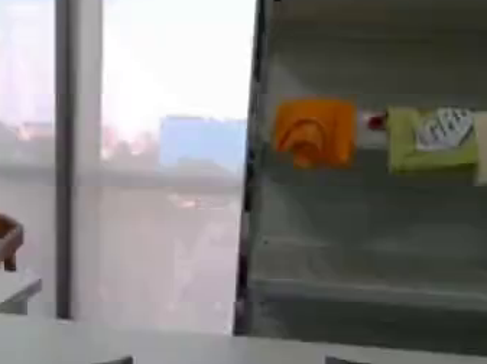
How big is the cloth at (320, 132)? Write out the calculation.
True size ~ 18.3 cm
Endpoints: (273, 132), (354, 132)
Size in the image = 354 - 273 = 81 px
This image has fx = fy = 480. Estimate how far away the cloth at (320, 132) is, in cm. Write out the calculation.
Depth = focal length * true size / size in the image = 480 * 18.3 / 81 = 108.4 cm
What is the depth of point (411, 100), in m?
1.451
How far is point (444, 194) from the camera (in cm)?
145.2
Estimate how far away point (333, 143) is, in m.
1.084
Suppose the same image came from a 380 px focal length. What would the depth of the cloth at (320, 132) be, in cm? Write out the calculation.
Depth = focal length * true size / size in the image = 380 * 18.3 / 81 = 85.9 cm
